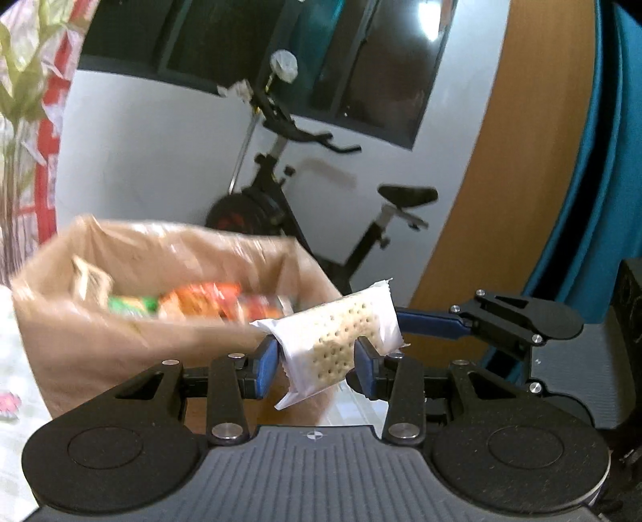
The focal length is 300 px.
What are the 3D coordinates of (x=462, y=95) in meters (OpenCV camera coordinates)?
(0.686, -0.825, 1.106)

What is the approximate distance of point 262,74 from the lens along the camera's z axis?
154.6cm

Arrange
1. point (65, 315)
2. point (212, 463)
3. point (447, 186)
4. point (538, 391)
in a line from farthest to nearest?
point (447, 186)
point (65, 315)
point (538, 391)
point (212, 463)

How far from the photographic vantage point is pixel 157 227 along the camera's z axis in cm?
32.4

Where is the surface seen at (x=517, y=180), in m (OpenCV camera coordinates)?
(0.531, -0.244, 0.639)

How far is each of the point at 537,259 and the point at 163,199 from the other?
1487 mm

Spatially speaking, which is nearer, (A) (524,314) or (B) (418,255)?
(A) (524,314)

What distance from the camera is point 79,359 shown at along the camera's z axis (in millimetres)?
150

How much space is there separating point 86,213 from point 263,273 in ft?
3.31

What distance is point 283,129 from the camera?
41.66 inches

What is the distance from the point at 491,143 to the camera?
0.66 m

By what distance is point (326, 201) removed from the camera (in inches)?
59.53

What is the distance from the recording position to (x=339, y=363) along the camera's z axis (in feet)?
0.50

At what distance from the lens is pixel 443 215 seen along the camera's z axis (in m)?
1.26

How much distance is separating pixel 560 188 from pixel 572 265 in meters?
0.21

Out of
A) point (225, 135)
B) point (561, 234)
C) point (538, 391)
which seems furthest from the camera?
point (225, 135)

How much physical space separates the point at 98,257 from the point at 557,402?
44.3cm

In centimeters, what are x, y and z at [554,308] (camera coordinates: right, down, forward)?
(16.6, 2.5, 16.0)

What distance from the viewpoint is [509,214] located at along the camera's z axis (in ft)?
2.18

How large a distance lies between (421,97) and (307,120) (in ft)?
2.03

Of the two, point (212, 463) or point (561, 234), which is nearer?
point (212, 463)

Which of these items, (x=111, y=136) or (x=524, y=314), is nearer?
(x=524, y=314)

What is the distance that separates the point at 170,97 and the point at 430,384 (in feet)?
4.64
